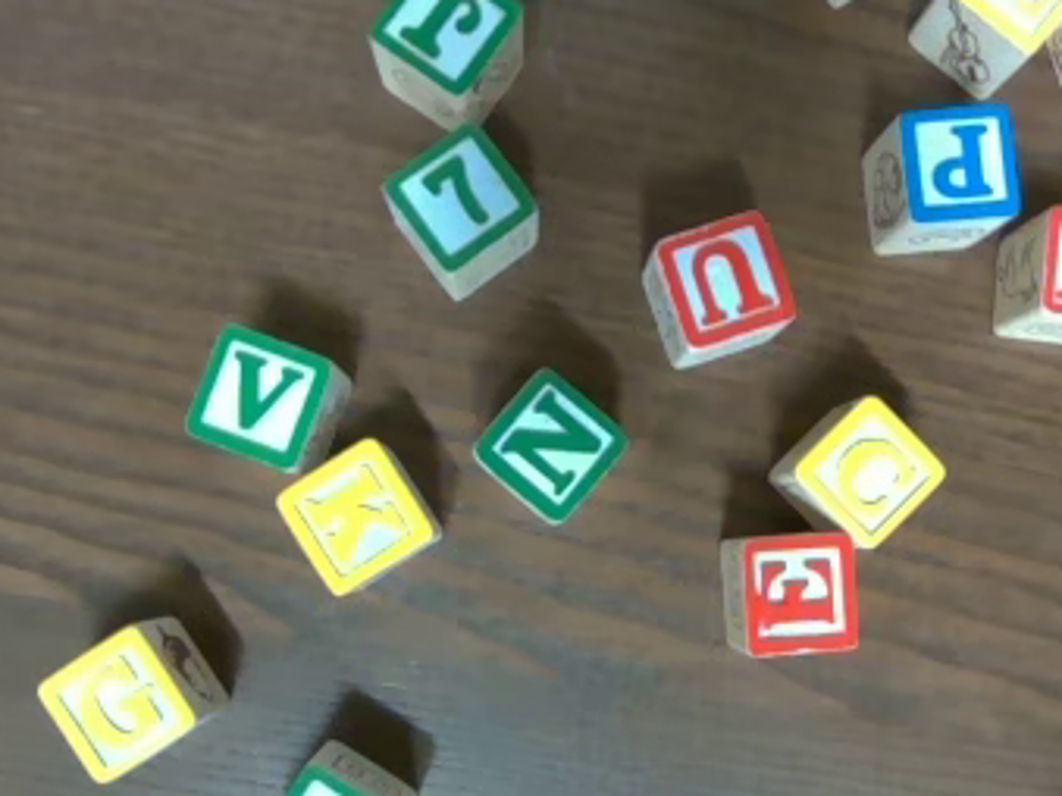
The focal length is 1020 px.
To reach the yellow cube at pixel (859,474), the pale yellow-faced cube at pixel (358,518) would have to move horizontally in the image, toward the right.
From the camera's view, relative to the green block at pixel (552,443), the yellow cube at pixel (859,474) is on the right.
